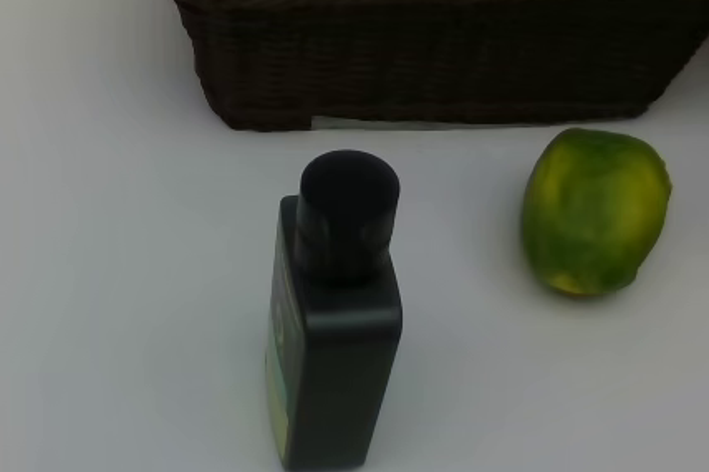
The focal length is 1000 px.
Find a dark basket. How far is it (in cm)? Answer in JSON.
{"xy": [438, 48], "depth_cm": 48.1}
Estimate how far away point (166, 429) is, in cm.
42.4
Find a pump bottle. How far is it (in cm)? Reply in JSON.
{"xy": [332, 323], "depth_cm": 33.4}
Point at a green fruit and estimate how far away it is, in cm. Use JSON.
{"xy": [593, 211], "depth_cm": 43.4}
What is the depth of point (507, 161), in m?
0.523
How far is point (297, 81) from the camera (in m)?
0.497
